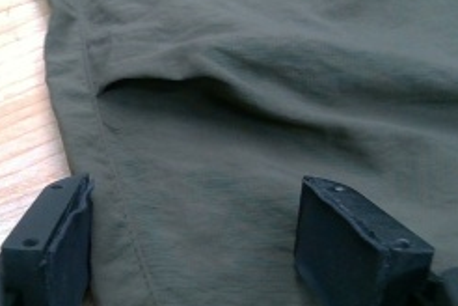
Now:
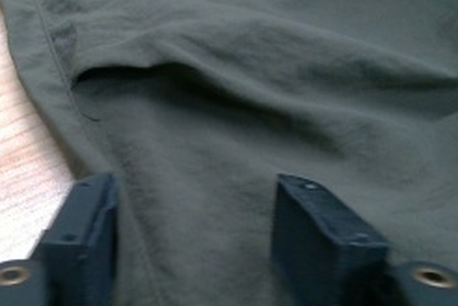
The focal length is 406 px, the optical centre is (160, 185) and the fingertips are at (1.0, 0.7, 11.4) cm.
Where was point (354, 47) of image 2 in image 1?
[402, 60]
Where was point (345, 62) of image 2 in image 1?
[391, 76]
